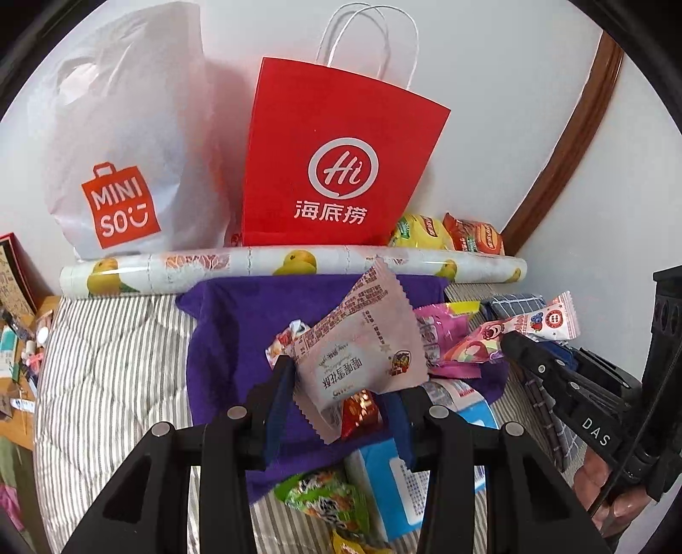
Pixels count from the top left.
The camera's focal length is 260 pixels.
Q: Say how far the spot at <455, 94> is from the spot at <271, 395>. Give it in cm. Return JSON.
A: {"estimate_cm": 48.9}
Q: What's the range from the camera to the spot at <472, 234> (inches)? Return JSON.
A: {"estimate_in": 20.3}
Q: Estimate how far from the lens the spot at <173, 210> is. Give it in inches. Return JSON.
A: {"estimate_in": 9.1}
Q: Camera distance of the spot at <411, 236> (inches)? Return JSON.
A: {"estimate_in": 17.3}
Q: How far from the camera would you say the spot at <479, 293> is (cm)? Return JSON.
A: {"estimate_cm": 46.5}
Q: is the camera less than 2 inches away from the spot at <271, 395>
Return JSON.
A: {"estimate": false}
